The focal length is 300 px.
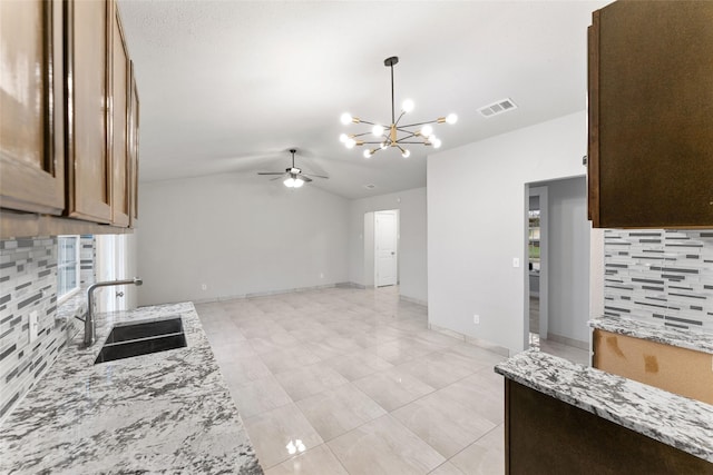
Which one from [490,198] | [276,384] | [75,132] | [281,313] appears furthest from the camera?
[281,313]

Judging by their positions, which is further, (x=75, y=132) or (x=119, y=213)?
(x=119, y=213)

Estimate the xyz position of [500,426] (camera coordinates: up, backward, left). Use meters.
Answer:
(-1.47, -2.34, -1.12)

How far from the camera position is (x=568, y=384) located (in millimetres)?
1026

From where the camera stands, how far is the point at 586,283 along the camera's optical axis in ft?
12.5

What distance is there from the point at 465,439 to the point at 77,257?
11.3 ft

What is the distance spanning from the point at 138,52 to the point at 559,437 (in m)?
2.87

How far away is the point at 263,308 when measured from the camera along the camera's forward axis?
605 centimetres

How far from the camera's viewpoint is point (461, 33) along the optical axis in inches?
80.8

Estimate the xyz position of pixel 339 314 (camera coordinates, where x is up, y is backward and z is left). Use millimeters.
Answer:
(-1446, -5648, 325)

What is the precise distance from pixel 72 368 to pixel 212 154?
3921 mm

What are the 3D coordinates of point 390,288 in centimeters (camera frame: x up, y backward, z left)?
(-138, -811, -92)

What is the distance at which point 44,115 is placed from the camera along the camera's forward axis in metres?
0.42

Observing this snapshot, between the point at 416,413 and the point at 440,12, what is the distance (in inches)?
117

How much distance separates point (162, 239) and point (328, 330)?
405 cm

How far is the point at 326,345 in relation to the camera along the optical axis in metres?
4.11

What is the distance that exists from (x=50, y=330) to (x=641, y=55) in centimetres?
238

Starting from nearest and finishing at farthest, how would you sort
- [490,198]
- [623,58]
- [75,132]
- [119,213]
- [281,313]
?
[75,132] < [623,58] < [119,213] < [490,198] < [281,313]

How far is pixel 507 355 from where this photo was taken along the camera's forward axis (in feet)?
12.1

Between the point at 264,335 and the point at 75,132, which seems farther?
the point at 264,335

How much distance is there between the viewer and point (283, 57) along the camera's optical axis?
7.02ft

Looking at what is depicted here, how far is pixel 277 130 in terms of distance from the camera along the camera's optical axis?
385cm

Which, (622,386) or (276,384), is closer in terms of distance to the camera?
(622,386)
